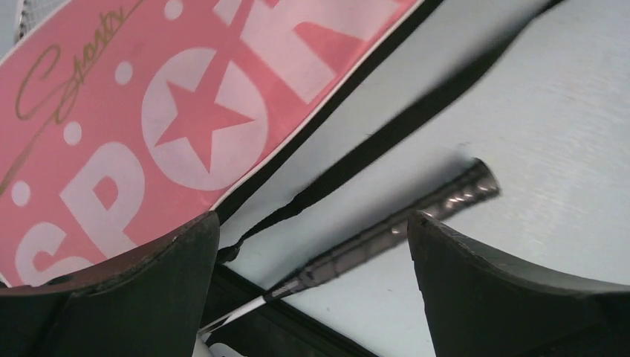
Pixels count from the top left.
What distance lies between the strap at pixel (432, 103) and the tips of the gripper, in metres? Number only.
0.149

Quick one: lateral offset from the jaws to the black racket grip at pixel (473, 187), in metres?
right: 0.110

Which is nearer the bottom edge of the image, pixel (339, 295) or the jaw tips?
pixel (339, 295)

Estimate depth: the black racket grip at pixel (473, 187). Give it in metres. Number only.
0.219

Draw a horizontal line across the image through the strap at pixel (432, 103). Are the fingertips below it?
yes

